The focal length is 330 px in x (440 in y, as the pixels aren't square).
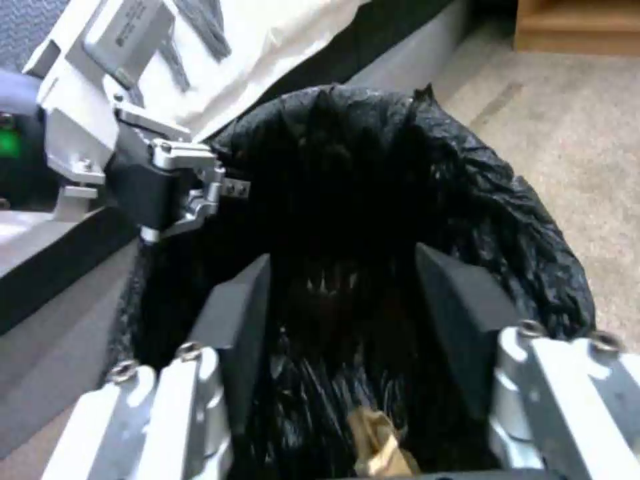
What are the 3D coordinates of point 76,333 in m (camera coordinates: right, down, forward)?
(-0.407, 0.121, 0.543)

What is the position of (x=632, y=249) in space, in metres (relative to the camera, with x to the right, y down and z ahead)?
(0.524, 0.016, 0.547)

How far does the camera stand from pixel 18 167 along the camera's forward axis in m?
0.143

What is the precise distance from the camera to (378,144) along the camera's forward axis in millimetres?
245

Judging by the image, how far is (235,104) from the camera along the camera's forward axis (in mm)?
531

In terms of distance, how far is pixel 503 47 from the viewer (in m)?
1.180

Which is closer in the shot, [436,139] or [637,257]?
[436,139]

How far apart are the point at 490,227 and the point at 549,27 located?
1179 millimetres

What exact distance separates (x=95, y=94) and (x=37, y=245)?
0.397 m

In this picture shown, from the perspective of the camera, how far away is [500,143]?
82.0cm

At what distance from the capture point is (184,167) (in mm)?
187

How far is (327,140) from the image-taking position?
25.1 cm

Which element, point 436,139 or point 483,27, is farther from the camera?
point 483,27

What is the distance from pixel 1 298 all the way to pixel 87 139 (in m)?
0.449

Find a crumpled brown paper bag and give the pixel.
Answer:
(377, 444)

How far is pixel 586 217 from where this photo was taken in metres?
0.614

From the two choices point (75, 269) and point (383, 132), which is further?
point (75, 269)

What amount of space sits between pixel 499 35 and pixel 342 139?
1.313m
